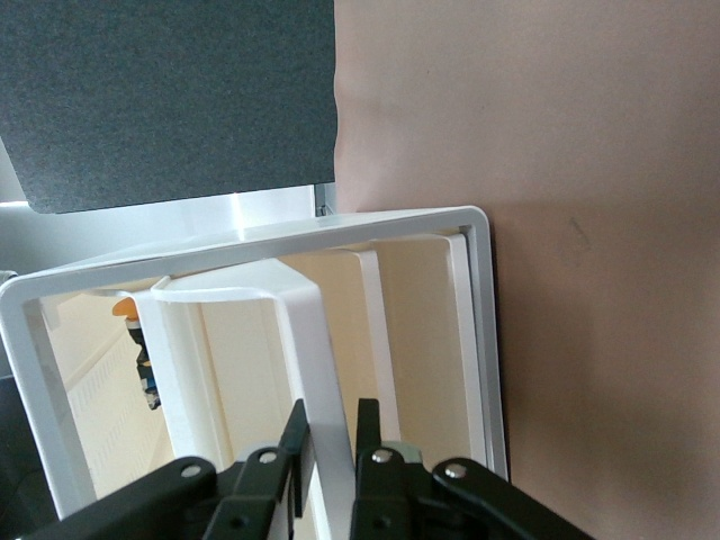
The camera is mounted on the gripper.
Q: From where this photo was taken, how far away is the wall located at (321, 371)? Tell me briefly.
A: 148 mm, roughly.
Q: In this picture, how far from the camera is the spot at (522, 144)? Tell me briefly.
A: Close to 259 mm.
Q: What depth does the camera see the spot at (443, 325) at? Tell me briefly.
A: Roughly 335 mm.
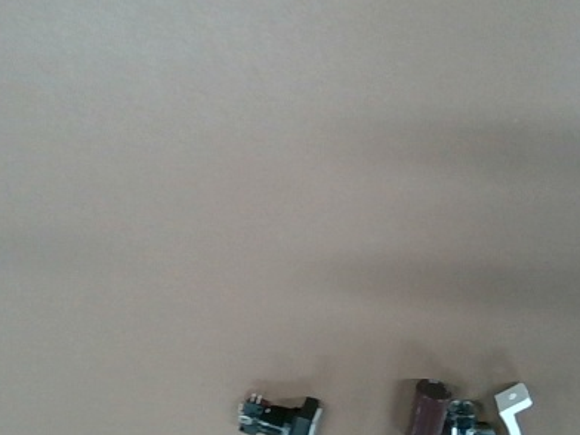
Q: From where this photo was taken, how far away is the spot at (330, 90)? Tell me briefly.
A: 409 mm, roughly.
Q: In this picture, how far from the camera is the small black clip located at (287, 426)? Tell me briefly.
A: Close to 453 mm.
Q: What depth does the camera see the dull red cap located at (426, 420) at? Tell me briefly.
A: Roughly 435 mm.
